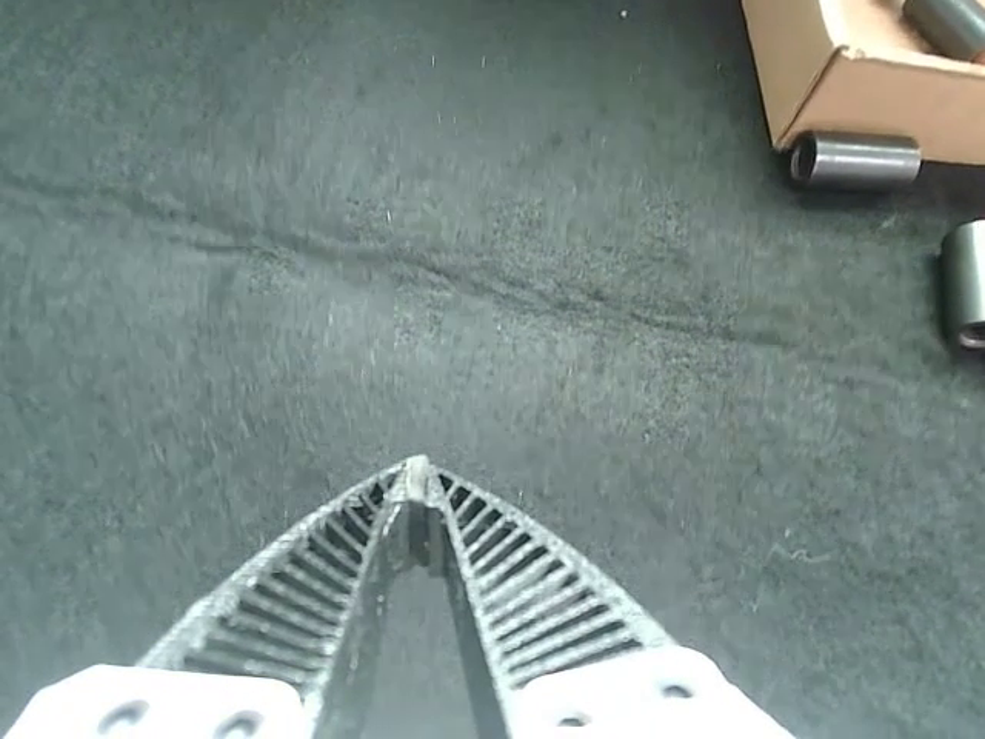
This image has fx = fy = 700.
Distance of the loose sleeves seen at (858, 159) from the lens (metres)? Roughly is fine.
0.21 metres
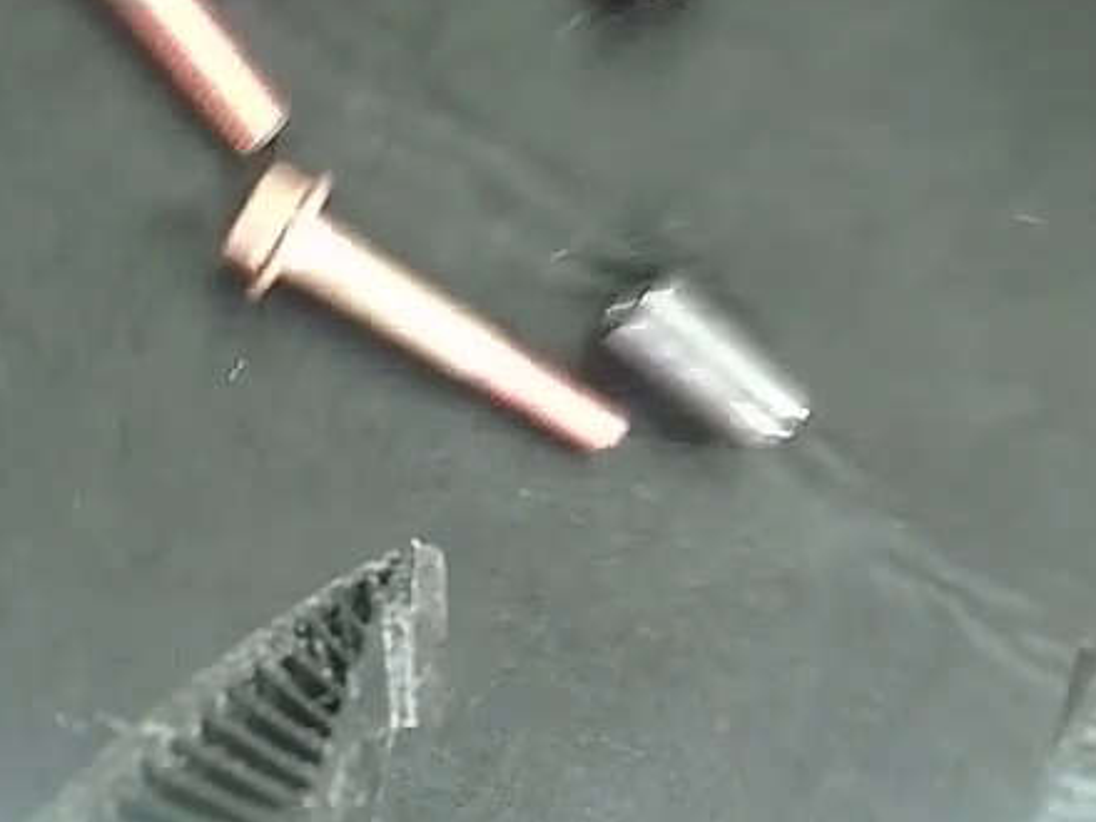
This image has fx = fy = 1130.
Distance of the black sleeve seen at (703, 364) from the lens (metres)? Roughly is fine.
0.20 metres
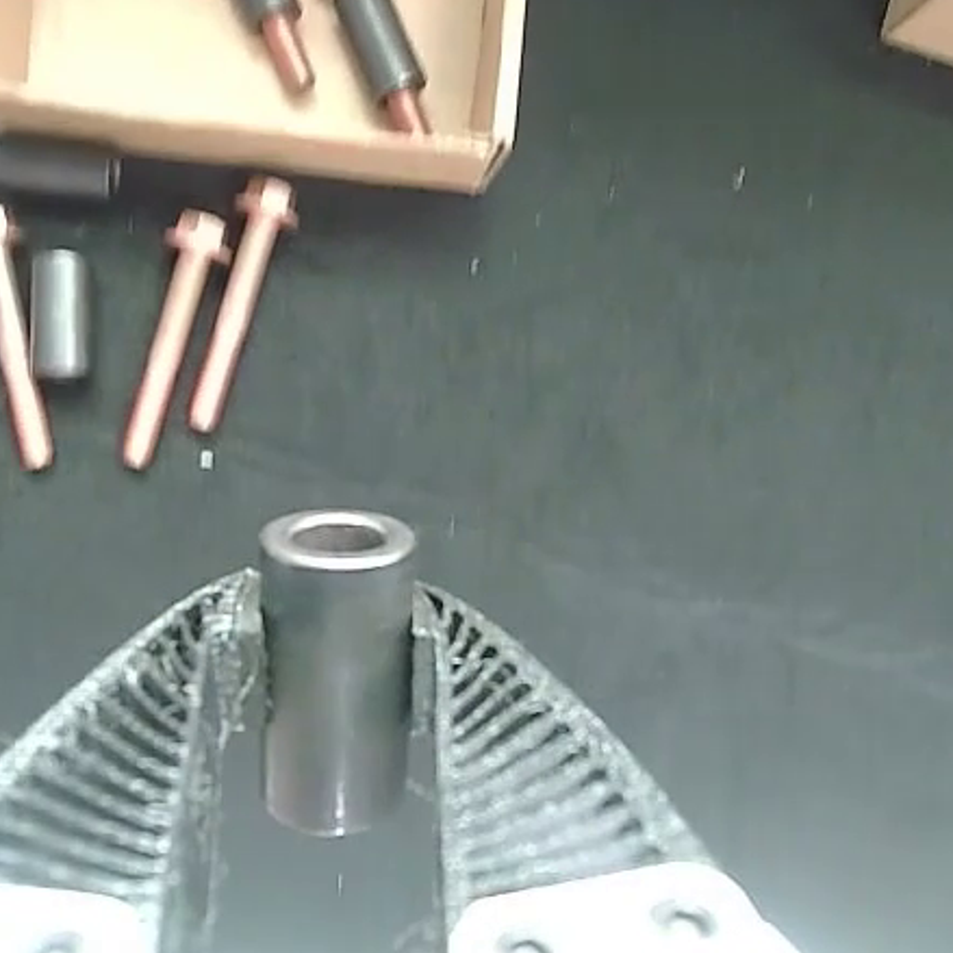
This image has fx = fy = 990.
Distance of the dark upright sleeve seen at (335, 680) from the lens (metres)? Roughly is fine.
0.12 metres
